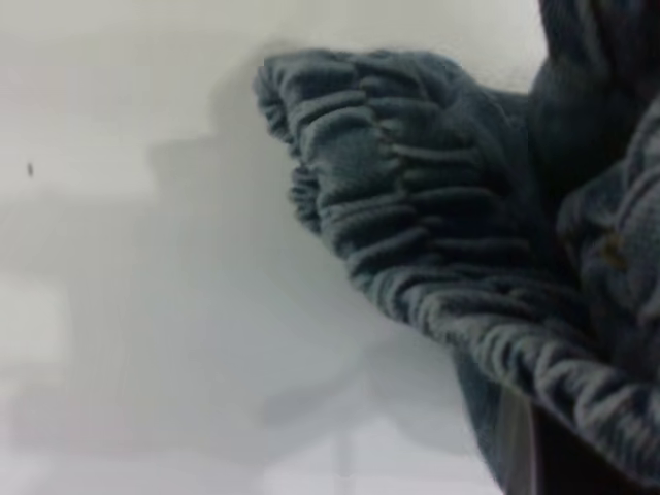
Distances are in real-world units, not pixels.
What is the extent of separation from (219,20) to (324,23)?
0.148 feet

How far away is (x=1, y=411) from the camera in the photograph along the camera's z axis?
0.688 feet

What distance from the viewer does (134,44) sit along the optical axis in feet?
0.80

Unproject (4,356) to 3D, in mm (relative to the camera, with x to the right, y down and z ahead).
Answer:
(-111, 34, 213)

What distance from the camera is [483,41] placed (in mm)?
292

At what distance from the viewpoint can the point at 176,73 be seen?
0.798ft

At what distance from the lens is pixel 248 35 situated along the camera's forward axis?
0.836 ft

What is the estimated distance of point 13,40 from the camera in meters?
0.23

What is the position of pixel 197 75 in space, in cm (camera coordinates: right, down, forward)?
(-5.4, -6.9, 24.6)

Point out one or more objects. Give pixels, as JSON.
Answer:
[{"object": "waistband", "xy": [411, 217]}]

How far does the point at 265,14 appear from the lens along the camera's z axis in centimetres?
25.9

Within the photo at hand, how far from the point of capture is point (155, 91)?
239 mm
